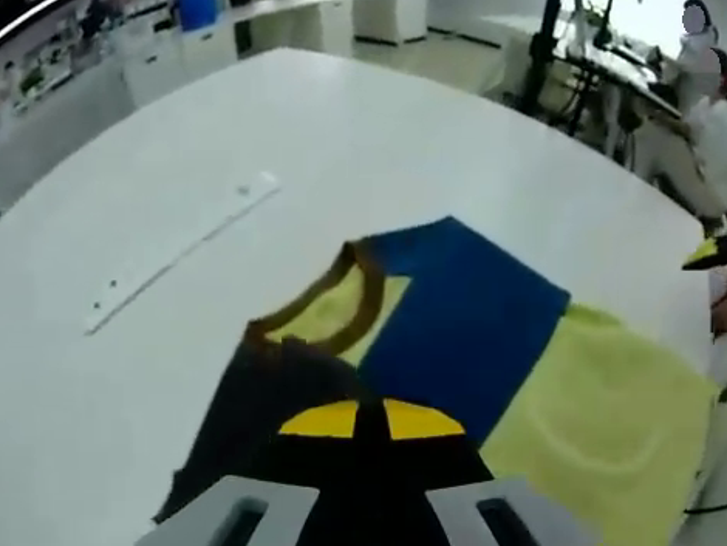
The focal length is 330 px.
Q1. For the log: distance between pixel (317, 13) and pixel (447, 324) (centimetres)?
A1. 287 centimetres

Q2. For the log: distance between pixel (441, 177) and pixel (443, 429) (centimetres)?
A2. 36 centimetres

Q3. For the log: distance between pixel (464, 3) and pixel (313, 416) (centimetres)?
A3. 480 centimetres

